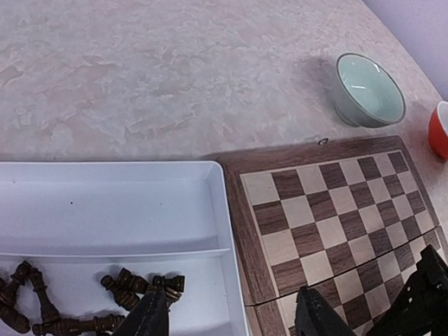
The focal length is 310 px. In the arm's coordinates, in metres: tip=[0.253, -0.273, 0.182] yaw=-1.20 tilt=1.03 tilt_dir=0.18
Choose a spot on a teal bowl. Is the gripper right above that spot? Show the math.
Teal bowl: at (383, 102)
Going straight down, the gripper lands at: (173, 312)
Error right in the picture ≈ 0.277 m
Error up in the picture ≈ 0.260 m
Picture right, in the arm's axes = (cos(yaw), sin(yaw)) = (cos(-1.20), sin(-1.20)) = (0.362, -0.932)
Picture up, in the arm's axes = (-sin(yaw), cos(yaw)) = (0.932, 0.362)
Move = error right × picture right + error up × picture up = 0.277 × (0.362, -0.932) + 0.260 × (0.932, 0.362) = (0.343, -0.164) m
Target = tip + move = (0.253, -0.273) + (0.343, -0.164) = (0.596, -0.437) m
Distance to move = √(0.343² + (-0.164)²) = 0.380 m
Lined up (within 0.02 m)? 0.380 ≥ 0.02, so no
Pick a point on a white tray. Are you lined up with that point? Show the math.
White tray: at (83, 221)
Going straight down, the gripper lands at: (173, 312)
Error right in the picture ≈ -0.087 m
Error up in the picture ≈ 0.075 m
Picture right, in the arm's axes = (cos(yaw), sin(yaw)) = (cos(-1.20), sin(-1.20)) = (0.362, -0.932)
Picture up, in the arm's axes = (-sin(yaw), cos(yaw)) = (0.932, 0.362)
Move = error right × picture right + error up × picture up = -0.087 × (0.362, -0.932) + 0.075 × (0.932, 0.362) = (0.038, 0.108) m
Target = tip + move = (0.253, -0.273) + (0.038, 0.108) = (0.291, -0.165) m
Distance to move = √(0.038² + 0.108²) = 0.114 m
Lined up (within 0.02 m)? 0.114 ≥ 0.02, so no
